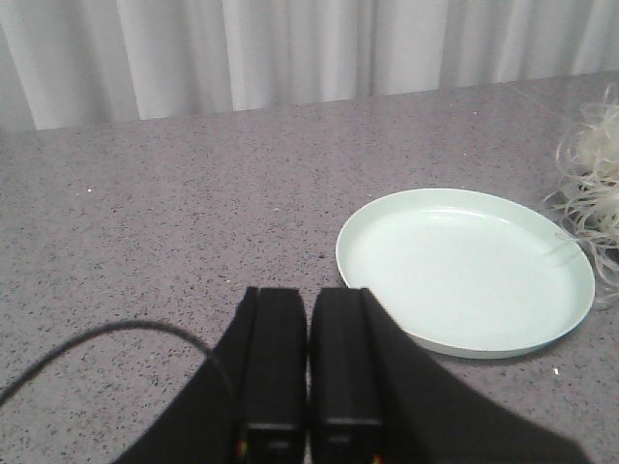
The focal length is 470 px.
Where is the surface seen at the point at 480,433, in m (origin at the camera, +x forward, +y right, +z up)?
(0.062, 0.022, -0.029)

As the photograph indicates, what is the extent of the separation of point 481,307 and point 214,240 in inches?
8.91

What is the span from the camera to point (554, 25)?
2.388ft

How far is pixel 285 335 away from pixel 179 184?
0.437 m

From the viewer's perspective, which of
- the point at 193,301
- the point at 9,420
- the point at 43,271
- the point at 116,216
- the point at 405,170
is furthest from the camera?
the point at 405,170

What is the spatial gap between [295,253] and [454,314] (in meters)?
0.137

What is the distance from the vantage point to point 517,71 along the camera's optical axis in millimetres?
748

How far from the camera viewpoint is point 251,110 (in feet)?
2.216

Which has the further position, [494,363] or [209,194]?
[209,194]

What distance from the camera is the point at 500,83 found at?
2.454 feet

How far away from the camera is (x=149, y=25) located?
23.43 inches

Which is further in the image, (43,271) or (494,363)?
(43,271)

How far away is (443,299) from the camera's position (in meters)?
0.349

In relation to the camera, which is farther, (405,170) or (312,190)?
(405,170)

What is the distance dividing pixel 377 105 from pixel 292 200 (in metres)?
0.274

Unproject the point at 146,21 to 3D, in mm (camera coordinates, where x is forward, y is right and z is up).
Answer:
(591, -203, 234)

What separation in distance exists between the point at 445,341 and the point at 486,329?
3.2cm

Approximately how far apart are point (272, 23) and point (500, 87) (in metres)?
0.363

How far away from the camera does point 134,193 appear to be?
0.492 meters

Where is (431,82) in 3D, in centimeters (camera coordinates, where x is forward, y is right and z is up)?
(71.1, 18.2, 19.1)

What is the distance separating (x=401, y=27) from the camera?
671 millimetres

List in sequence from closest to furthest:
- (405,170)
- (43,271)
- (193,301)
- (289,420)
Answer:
(289,420)
(193,301)
(43,271)
(405,170)

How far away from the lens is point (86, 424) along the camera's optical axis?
277 mm
